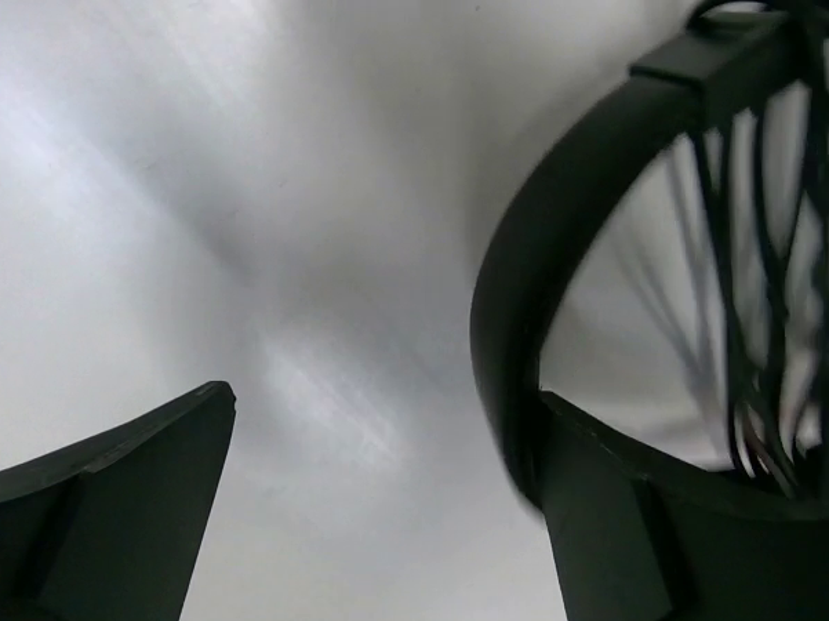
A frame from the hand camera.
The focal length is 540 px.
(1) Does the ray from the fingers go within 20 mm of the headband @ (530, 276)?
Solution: No.
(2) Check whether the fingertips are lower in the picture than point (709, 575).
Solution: No.
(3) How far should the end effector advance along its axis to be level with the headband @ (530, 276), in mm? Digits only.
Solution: 7
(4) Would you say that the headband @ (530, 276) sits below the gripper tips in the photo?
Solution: No.
